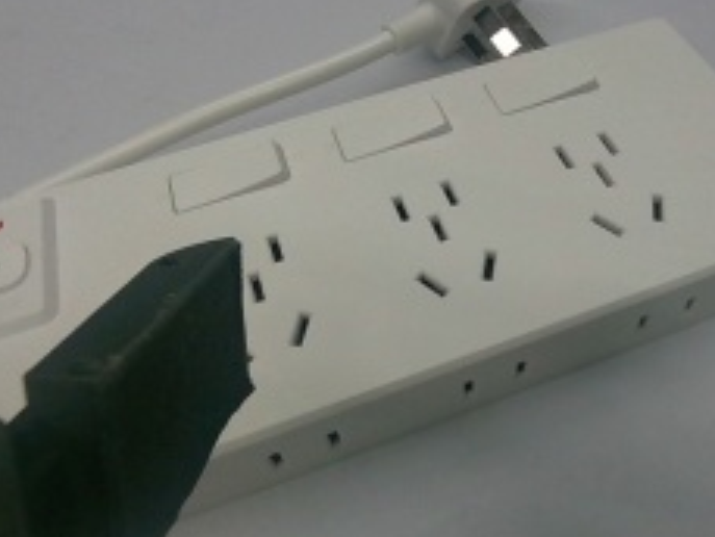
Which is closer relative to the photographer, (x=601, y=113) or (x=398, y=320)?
(x=398, y=320)

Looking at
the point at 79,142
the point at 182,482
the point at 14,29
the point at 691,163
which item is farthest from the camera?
the point at 14,29

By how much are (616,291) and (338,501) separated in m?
0.076

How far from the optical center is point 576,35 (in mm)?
230

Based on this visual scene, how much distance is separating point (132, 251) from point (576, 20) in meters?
0.170

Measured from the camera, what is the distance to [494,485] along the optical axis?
14.9 cm

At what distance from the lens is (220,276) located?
0.091 meters

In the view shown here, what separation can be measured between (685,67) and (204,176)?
0.445 ft

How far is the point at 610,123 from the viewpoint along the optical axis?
6.78 inches

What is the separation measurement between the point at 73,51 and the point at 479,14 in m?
0.151

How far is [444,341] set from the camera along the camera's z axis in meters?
0.144

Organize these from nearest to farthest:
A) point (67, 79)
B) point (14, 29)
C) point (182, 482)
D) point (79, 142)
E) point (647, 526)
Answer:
1. point (182, 482)
2. point (647, 526)
3. point (79, 142)
4. point (67, 79)
5. point (14, 29)

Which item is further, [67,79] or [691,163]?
[67,79]

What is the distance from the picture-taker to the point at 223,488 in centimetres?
15.0

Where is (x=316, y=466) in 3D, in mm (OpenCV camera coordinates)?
(-8, 44, 156)

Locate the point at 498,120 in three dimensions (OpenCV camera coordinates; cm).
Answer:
(3.8, -4.0, 17.8)

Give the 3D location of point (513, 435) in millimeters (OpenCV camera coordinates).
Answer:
(36, 38, 155)

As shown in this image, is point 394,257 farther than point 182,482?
Yes

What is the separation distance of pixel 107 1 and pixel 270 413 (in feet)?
0.682

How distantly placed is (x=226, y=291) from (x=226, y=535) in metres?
0.081

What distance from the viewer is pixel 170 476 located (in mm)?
80

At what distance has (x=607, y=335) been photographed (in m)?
0.152

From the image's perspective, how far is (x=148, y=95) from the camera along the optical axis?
24.0cm
